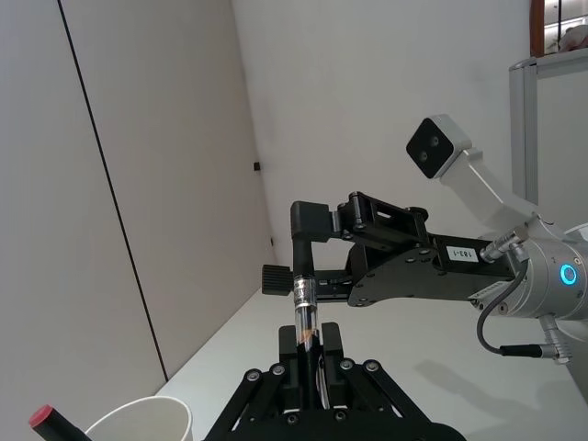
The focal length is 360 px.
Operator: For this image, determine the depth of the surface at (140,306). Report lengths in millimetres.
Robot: Depth: 485mm.
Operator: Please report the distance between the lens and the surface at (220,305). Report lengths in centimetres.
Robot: Estimated at 65.7cm.
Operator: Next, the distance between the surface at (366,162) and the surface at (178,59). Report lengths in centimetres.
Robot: approx 38.7cm
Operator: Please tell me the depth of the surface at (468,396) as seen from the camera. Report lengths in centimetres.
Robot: It's roughly 40.5cm from the lens.
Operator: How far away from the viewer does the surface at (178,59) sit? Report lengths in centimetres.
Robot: About 56.9cm.
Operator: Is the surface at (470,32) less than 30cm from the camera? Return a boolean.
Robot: false
